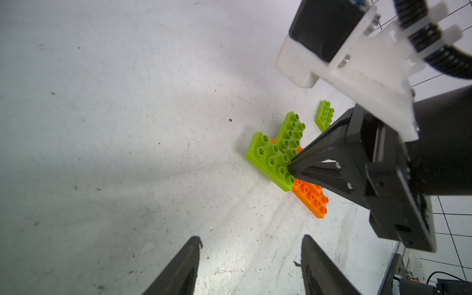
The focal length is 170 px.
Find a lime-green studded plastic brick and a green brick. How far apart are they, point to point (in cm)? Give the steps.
Lime-green studded plastic brick: at (264, 155), depth ≈ 17.2 cm
Green brick: at (323, 119), depth ≈ 29.8 cm
Offset in the image plane ≈ 13.4 cm
Depth offset = 29.8 - 17.2 = 12.6 cm
Total distance = √(offset in the image plane² + depth offset²) = √(13.4² + 12.6²) = 18.4 cm
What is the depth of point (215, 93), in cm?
17.7
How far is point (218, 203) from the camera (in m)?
0.151
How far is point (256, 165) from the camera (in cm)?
16.8
